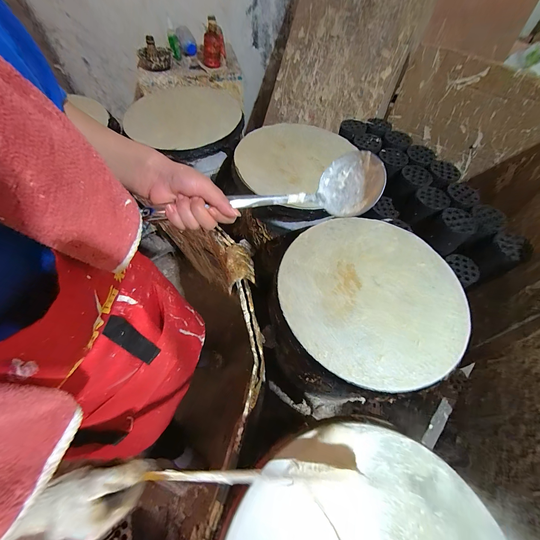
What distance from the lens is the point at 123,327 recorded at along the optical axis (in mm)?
370

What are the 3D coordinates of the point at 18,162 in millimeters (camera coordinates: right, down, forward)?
(-153, -65, 151)

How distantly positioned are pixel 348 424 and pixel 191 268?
122.1 centimetres

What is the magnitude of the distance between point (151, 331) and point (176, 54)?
1270 mm

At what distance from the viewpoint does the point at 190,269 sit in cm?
143.6

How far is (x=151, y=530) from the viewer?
935mm

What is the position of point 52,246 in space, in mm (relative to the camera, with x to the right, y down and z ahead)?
(-165, -18, 188)

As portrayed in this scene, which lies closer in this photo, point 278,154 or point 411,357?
point 411,357

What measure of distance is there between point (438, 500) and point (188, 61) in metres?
1.56

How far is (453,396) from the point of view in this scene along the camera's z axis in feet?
3.97

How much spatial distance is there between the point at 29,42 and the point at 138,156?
0.12 m

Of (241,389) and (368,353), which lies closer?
(368,353)

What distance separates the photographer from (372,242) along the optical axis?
0.57 metres

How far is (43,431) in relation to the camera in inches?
8.15

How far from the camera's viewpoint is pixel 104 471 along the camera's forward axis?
12.28 inches

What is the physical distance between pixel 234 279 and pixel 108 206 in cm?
40.8

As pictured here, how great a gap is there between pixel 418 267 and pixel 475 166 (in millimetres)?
1023

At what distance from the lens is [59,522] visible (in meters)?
0.28

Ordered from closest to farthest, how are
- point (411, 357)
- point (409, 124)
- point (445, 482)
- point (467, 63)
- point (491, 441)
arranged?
point (445, 482) < point (411, 357) < point (491, 441) < point (467, 63) < point (409, 124)

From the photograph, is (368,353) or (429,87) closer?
(368,353)

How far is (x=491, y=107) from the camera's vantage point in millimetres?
985

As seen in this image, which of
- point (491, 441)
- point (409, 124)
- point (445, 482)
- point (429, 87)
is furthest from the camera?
point (409, 124)

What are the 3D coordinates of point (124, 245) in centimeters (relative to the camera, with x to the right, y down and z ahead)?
(-13.7, -2.3, 23.5)
